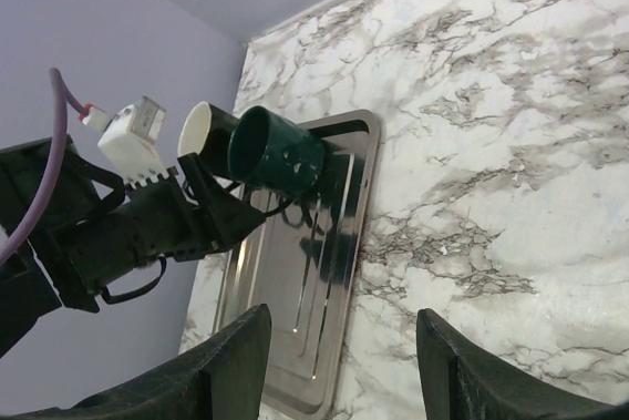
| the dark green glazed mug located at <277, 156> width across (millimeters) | 81 |
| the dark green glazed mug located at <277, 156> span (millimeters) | 115 |
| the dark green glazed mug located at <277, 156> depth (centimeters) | 48 |
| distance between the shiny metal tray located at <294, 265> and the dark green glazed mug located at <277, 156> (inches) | 5 |
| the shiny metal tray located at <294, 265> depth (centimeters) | 54 |
